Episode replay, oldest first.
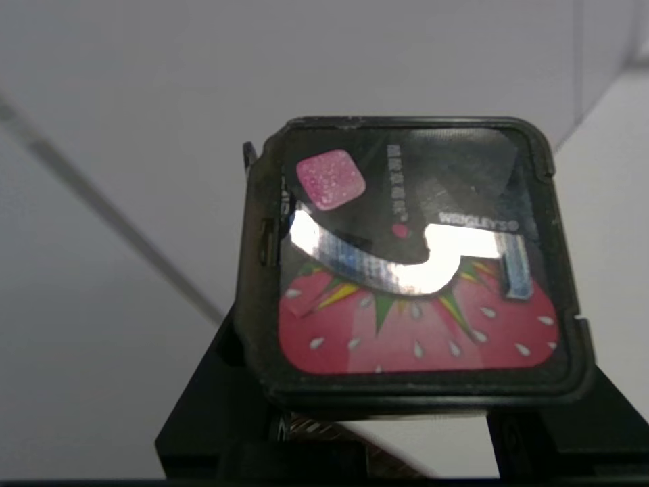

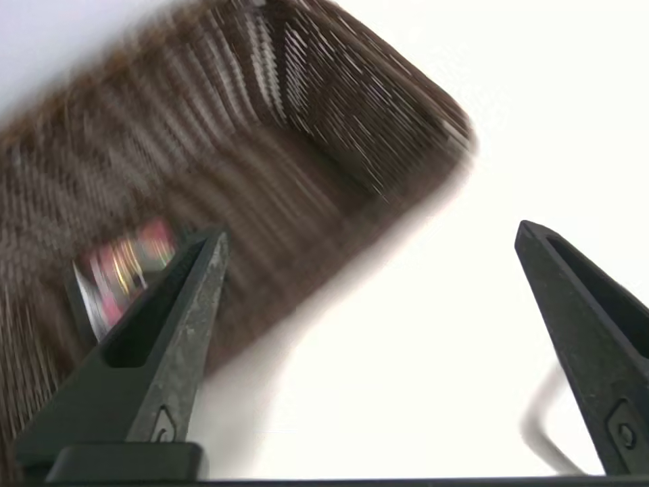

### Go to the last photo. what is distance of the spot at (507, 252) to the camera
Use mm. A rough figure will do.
Around 312mm.

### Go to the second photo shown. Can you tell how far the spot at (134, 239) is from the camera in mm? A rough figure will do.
Estimated at 332mm.

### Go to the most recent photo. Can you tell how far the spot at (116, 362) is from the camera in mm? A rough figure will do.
Approximately 77mm.

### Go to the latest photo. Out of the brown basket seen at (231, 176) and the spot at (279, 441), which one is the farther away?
The brown basket seen at (231, 176) is further away.

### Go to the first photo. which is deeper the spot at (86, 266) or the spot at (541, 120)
It would be the spot at (541, 120).

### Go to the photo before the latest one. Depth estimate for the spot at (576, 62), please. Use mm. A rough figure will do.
That's 467mm.

